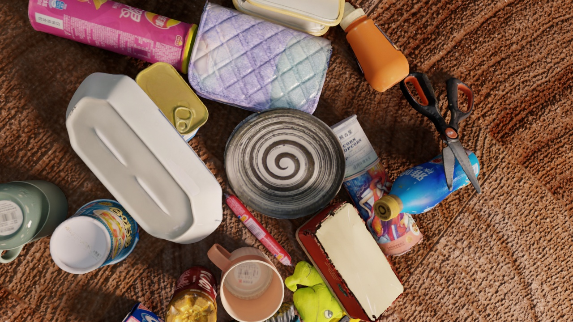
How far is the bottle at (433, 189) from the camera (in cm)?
59.8
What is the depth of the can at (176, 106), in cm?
57.2
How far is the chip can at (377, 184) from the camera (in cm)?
62.9
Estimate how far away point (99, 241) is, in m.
0.498
